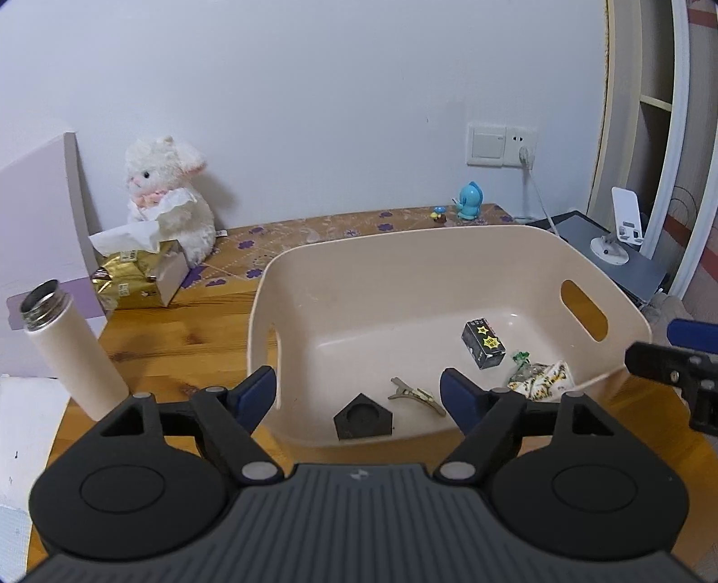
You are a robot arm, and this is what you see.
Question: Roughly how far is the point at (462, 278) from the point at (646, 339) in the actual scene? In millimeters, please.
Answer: 206 millimetres.

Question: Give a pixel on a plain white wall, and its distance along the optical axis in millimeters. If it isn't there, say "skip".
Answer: (313, 110), 527 millimetres

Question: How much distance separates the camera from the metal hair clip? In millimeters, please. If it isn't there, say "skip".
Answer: 303 millimetres.

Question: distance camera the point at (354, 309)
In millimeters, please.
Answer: 351 millimetres.

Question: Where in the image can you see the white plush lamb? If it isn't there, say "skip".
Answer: (171, 196)

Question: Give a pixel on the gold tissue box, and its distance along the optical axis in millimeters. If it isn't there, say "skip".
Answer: (132, 277), 412 millimetres

